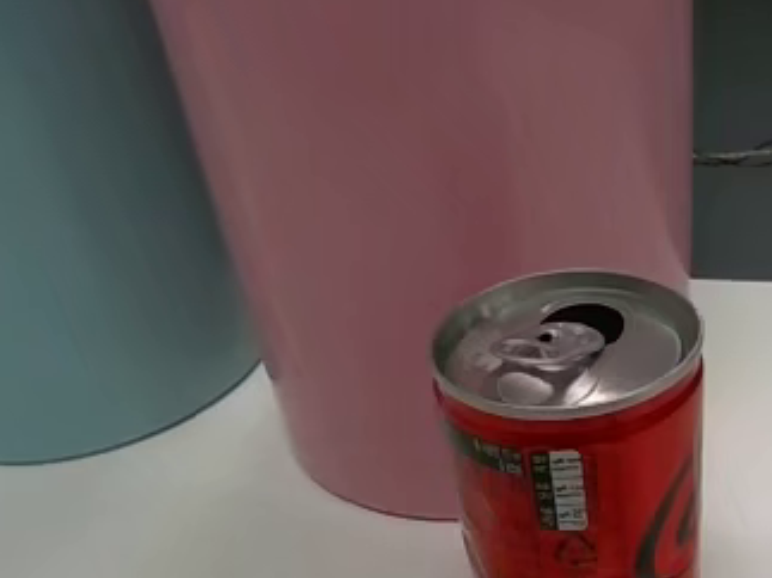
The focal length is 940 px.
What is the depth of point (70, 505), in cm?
33.2
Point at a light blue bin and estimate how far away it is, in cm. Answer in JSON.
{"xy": [56, 237], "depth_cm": 31.4}
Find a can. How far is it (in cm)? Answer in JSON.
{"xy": [577, 438], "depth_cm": 16.0}
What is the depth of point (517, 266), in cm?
24.8
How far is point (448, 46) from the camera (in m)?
0.214
